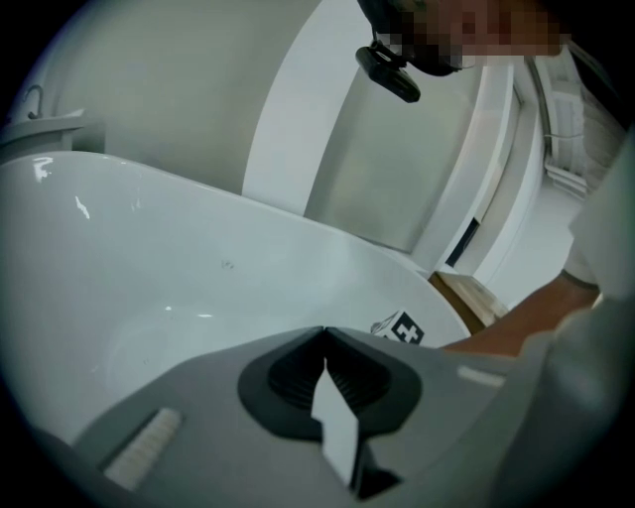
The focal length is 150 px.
Question: Give me the range from the camera to the white wall panel at 294,129. Use cm. No need to be exact. Leave out the unit.
Answer: 33

Question: Which object lies further away from the lens, pixel 260,175 or pixel 403,133?
Answer: pixel 403,133

